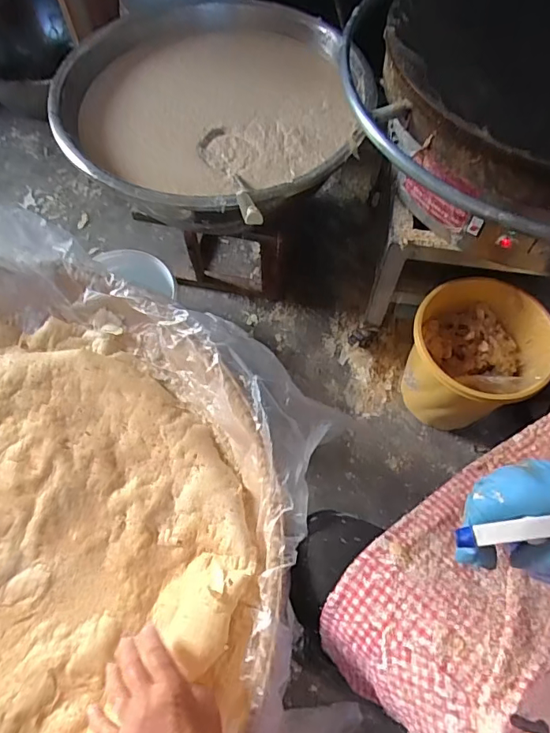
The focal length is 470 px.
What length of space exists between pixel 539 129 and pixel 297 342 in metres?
1.027

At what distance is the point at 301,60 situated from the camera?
1.039 m

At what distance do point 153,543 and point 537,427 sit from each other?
0.495 meters

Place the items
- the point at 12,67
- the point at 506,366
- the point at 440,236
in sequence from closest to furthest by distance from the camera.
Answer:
the point at 440,236
the point at 506,366
the point at 12,67

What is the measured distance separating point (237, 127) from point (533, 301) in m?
0.666

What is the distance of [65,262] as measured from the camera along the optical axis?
0.672m

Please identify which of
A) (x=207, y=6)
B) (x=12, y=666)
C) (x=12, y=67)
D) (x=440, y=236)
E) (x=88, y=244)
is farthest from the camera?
(x=12, y=67)

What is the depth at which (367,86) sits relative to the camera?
35.85 inches

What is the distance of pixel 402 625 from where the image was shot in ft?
1.452

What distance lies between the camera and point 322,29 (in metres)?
1.023

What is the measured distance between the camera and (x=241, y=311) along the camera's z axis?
1175 millimetres

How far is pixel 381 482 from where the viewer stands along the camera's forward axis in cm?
97.6

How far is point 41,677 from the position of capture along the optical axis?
0.498m

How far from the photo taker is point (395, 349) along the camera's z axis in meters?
1.128

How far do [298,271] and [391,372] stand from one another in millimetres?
329

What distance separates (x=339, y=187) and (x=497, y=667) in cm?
123.7

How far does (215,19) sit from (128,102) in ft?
1.092

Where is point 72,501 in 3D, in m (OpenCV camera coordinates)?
(-0.243, 0.162, 0.579)

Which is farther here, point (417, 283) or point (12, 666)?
point (417, 283)

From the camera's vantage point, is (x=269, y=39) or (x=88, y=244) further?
(x=88, y=244)

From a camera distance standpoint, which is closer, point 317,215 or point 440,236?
point 440,236

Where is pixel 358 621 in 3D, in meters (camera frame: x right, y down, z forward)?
(0.082, 0.248, 0.465)

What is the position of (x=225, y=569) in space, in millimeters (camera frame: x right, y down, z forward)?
(-55, 226, 534)
